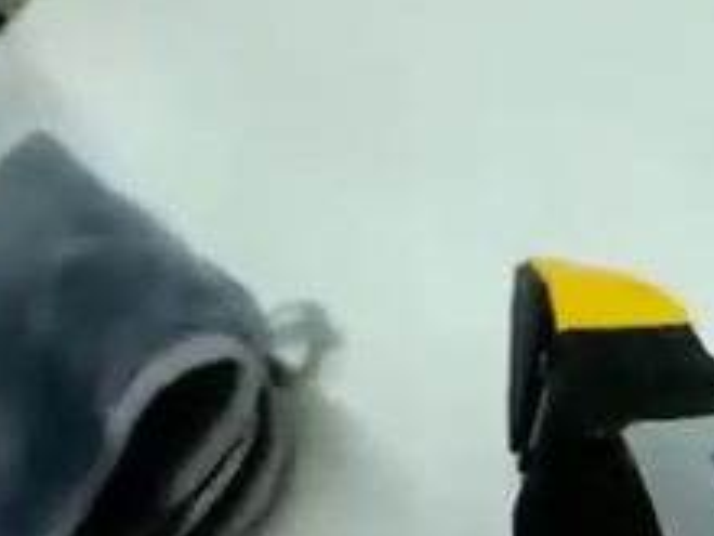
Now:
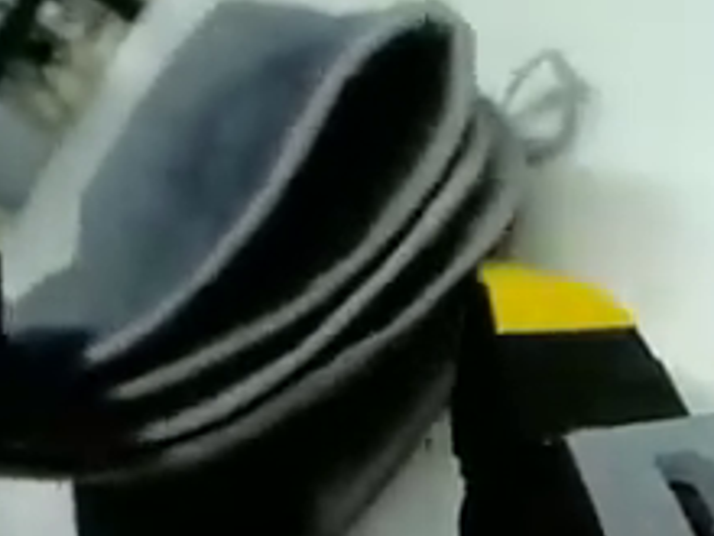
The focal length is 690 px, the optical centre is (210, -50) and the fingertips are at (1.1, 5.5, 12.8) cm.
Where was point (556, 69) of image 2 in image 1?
[310, 313]
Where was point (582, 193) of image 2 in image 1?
[325, 428]
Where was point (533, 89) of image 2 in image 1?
[290, 319]
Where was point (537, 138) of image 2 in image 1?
[288, 363]
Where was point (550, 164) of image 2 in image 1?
[297, 386]
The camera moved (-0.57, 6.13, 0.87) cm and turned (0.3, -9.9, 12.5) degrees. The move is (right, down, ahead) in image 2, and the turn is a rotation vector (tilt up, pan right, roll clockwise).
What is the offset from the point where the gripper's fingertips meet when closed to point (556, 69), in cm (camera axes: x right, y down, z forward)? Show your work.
Match in image 1: (310, 313)
Lens distortion: too large to triangulate
Estimated depth ~ 16.3 cm
Right of the camera ~ 9.1 cm
Down from the camera ~ 3.1 cm
From the fingertips = (right, down, depth) - fingertips = (9.1, 3.1, 16.3) - (1.1, 5.5, 12.8) = (8.0, -2.4, 3.5) cm
Would closing now pinch that exact spot? no
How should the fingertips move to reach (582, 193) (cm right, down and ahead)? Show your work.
Match in image 1: (325, 428)
Lens distortion: too large to triangulate
Estimated depth ~ 13.3 cm
Right of the camera ~ 8.4 cm
Down from the camera ~ 5.5 cm
From the fingertips = (right, down, depth) - fingertips = (8.4, 5.5, 13.3) - (1.1, 5.5, 12.8) = (7.3, 0.0, 0.5) cm
Would closing now pinch that exact spot? no
